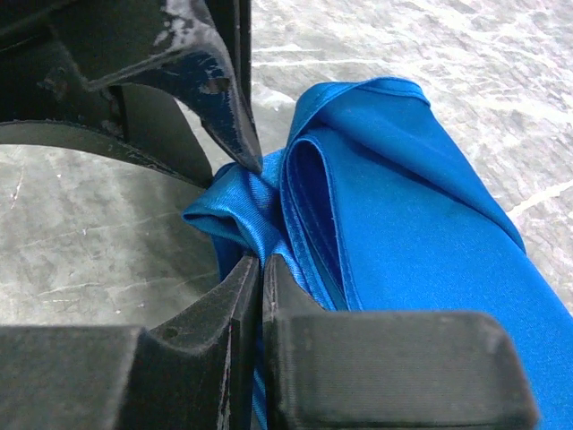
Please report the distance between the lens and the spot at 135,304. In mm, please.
Roughly 154 millimetres
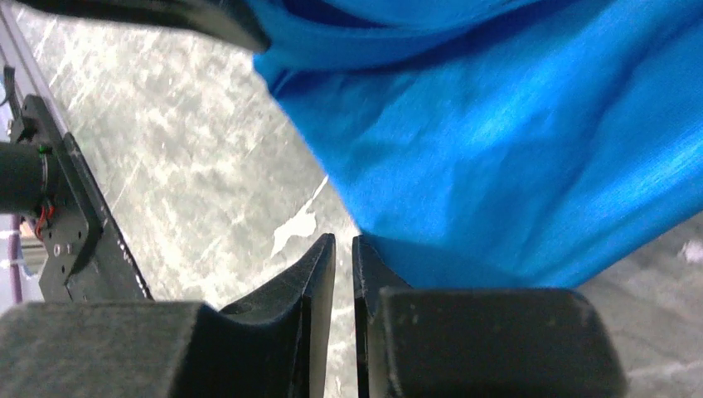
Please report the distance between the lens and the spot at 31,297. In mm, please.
Roughly 345 millimetres
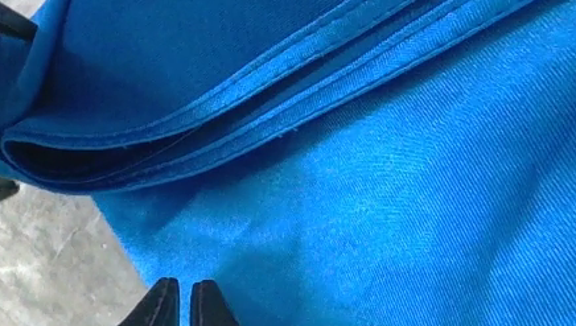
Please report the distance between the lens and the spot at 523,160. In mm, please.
Roughly 123 millimetres
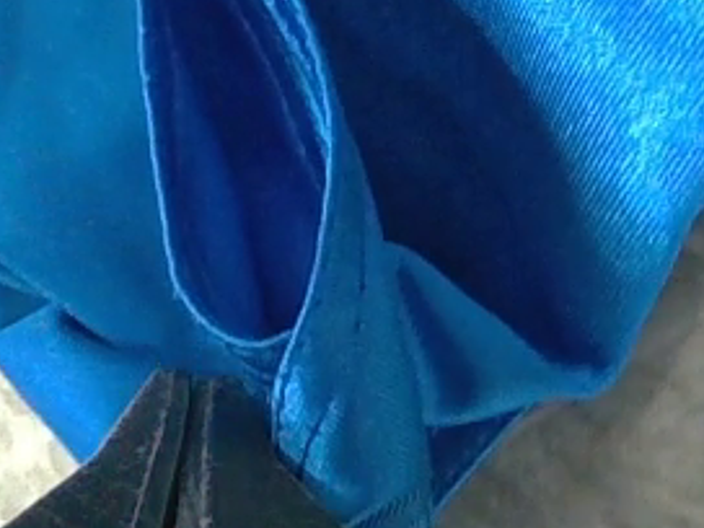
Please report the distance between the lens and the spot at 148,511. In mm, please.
Roughly 93 millimetres
